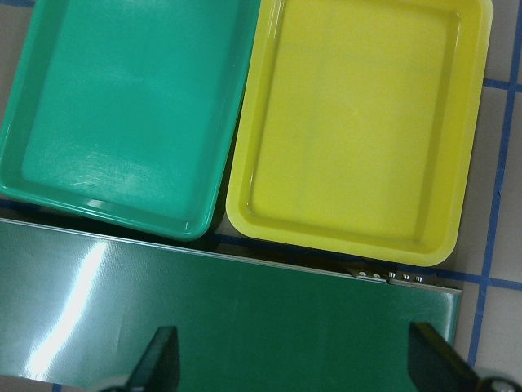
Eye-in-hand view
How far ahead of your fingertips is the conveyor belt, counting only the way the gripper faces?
21.2 centimetres.
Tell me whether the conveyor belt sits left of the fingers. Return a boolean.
True
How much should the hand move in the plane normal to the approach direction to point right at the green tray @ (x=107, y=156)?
19.5 centimetres to the left; 7.2 centimetres up.
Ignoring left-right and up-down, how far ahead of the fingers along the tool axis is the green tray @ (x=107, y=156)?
29.5 centimetres.
